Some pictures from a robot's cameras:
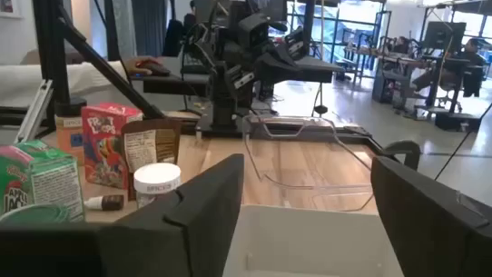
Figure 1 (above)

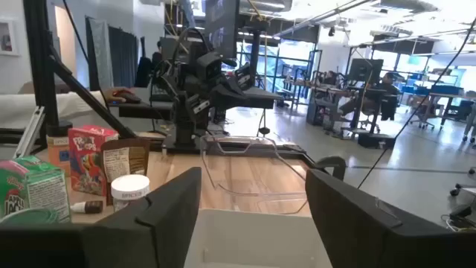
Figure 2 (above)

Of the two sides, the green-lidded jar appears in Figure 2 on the left.
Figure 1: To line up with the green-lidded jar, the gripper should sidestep left.
